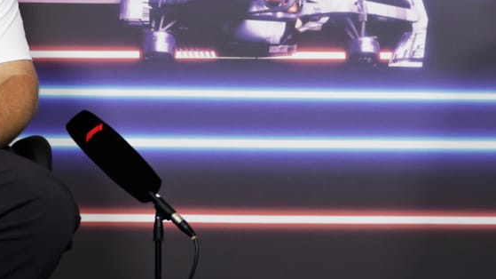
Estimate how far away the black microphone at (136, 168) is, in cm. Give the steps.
Edge pixels: (72, 117), (195, 236)
Real size across the line of sight: about 37.7 cm
Size in the image = sqrt((195 - 72)^2 + (236 - 117)^2) = 171 px
Focal length: about 1170 px
Distance = focal length * real size / size in the image = 1170 * 37.7 / 171 = 257.9 cm
